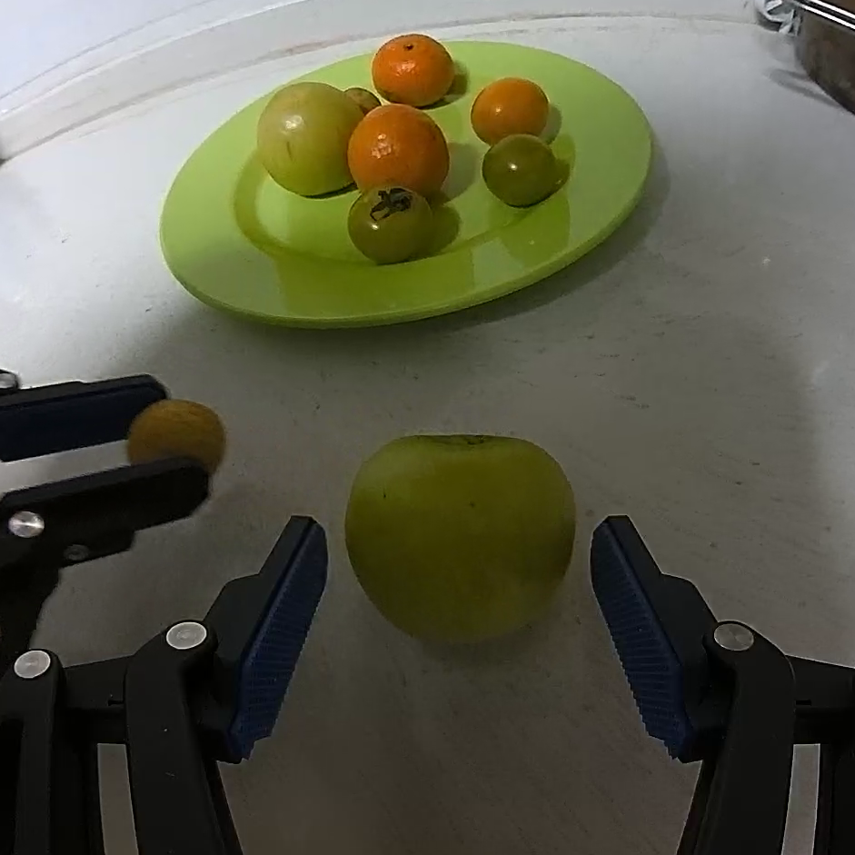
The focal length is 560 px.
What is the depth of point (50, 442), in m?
0.12
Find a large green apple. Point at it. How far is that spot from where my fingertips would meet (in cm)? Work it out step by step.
Where the fingertips would meet: at (464, 528), depth ≈ 12.9 cm
Large green apple: at (458, 527), depth ≈ 10.1 cm
Ahead = object depth - fingertip depth = 10.1 - 12.9 = -2.8 cm
Right of the fingertips ≈ -0.1 cm
Down from the fingertips ≈ -0.8 cm
Straight-line distance = √(ahead² + right² + down²) = √((-2.8)² + (-0.1)² + (-0.8)²) = 2.9 cm
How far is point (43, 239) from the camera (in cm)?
27.5
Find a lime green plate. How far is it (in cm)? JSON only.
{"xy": [261, 252], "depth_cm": 20.8}
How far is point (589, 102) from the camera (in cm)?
23.6
